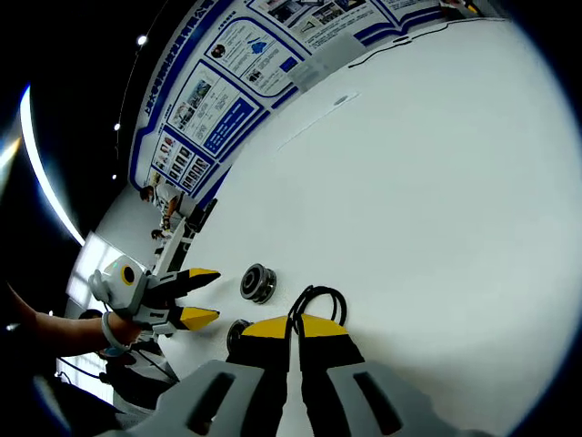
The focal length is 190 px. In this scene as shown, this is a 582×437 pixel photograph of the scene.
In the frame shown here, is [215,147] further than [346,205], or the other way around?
[215,147]

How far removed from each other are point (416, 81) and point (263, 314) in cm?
41.0

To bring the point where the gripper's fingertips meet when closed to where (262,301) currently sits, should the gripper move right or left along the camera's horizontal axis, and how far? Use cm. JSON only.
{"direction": "left", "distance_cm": 3.8}

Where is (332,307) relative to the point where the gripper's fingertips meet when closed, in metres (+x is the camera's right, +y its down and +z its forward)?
(0.025, 0.001, 0.009)

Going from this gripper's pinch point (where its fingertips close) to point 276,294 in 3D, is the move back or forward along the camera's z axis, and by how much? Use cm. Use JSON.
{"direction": "forward", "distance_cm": 6.1}

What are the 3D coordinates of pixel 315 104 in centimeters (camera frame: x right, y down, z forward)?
(6.4, -38.0, 52.1)

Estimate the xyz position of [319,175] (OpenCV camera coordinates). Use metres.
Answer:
(0.034, -0.068, 0.256)

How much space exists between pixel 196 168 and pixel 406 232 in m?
3.400

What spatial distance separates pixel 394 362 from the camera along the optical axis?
79mm

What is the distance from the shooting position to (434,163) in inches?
5.10

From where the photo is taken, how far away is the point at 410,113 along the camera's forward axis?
0.600ft

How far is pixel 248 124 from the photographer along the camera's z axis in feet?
7.117

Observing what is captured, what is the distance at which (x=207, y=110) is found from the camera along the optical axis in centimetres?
200.1

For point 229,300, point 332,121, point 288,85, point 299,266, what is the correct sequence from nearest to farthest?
point 299,266 < point 229,300 < point 332,121 < point 288,85

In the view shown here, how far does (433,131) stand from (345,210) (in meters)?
0.131

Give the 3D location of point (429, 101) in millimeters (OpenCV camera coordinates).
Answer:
(175, -160, 165)

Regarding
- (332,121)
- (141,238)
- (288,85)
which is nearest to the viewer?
(332,121)

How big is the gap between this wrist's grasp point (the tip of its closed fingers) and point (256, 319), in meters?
0.084

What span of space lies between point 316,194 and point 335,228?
6.9 cm

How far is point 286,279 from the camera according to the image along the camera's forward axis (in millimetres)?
188

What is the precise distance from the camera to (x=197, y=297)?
344 millimetres

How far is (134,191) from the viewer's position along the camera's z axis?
3425mm

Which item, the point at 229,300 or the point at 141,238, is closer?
the point at 229,300

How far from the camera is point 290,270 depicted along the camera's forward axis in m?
0.192

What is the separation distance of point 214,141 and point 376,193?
2.821 m

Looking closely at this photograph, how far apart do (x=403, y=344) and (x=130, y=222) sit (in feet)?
16.249

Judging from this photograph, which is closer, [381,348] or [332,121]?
[381,348]
